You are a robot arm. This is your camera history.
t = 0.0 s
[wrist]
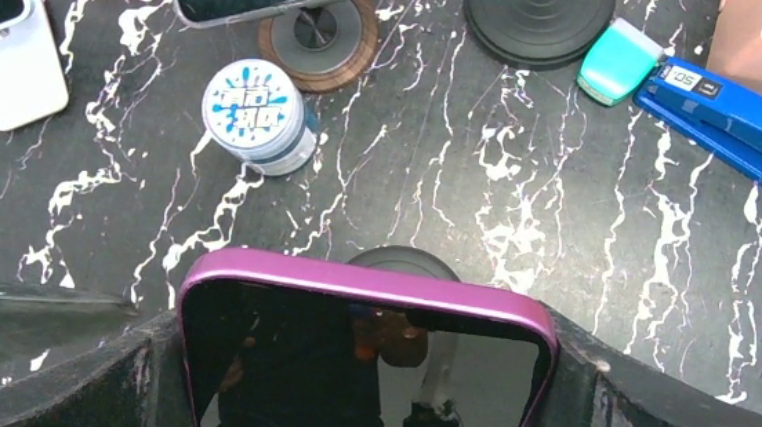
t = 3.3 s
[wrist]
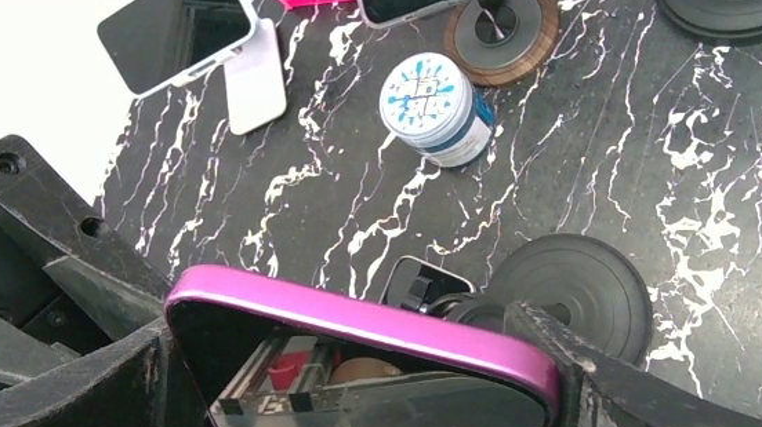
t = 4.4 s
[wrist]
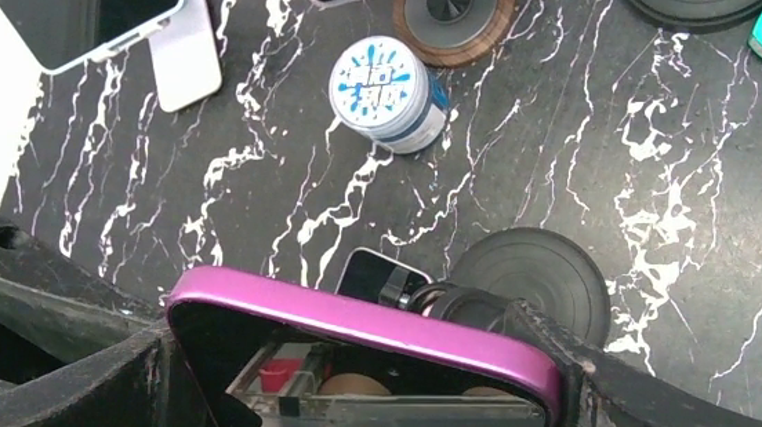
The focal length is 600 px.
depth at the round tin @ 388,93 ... 15 in.
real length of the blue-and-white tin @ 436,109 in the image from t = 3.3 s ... 4 in.
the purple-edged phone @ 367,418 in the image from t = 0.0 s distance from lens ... 5 in.
